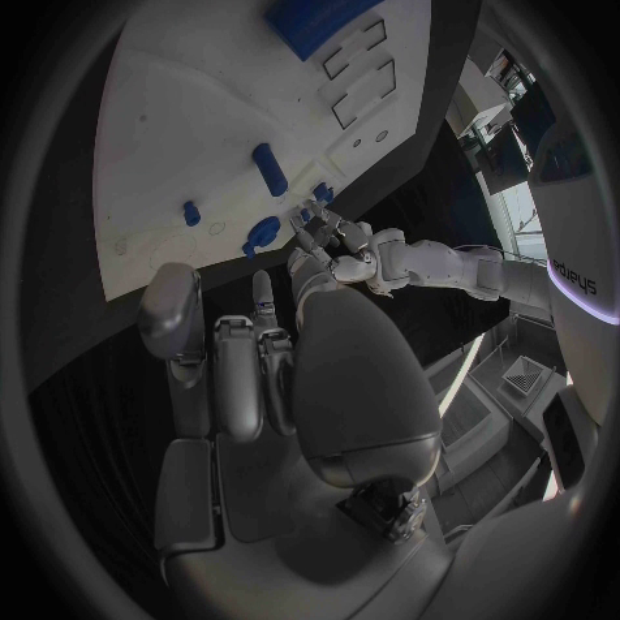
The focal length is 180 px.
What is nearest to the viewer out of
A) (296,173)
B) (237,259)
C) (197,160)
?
(197,160)

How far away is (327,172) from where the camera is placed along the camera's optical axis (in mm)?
232

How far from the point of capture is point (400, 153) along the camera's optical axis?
12.17 inches

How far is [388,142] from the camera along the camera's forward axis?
0.23 meters

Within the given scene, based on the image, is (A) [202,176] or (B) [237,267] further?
(B) [237,267]

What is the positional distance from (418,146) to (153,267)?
0.57m

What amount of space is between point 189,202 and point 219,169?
0.03 meters

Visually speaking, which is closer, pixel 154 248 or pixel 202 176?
pixel 202 176

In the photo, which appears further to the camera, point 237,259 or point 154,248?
point 237,259

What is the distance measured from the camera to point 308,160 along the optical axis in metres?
0.19

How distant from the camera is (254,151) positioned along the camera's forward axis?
0.386 ft

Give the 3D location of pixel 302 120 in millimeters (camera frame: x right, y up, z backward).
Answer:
(-6, 143, -128)

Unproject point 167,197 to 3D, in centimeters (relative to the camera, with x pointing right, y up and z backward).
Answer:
(-10.8, 6.8, -9.5)

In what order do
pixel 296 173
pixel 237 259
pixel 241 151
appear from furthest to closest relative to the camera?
pixel 237 259 → pixel 296 173 → pixel 241 151

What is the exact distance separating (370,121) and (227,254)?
26.8 cm

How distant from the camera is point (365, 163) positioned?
26.6cm

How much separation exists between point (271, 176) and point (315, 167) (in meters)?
0.12

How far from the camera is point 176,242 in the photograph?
0.16 m

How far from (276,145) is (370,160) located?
228 mm

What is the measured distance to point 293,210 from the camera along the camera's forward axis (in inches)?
11.54

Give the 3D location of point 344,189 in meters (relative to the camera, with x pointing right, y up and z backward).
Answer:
(0.077, 0.212, -0.347)

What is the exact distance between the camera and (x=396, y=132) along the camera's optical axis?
21.0cm

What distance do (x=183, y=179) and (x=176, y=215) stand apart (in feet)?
0.11
